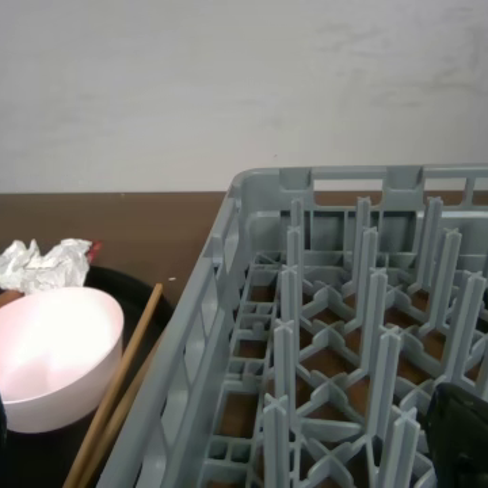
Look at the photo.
Input: Looking at the image, is the bowl at column 45, row 344 situated on the gripper's left or right? Use a full sentence.
Output: To grasp the bowl at column 45, row 344, the jaws have to slide left.
Input: Forward gap along the tool axis between gripper tips and the bowl at column 45, row 344 (cm)? Use a full sentence.
Output: For the fingertips to be even with the bowl at column 45, row 344, the arm must advance 21.8 centimetres.
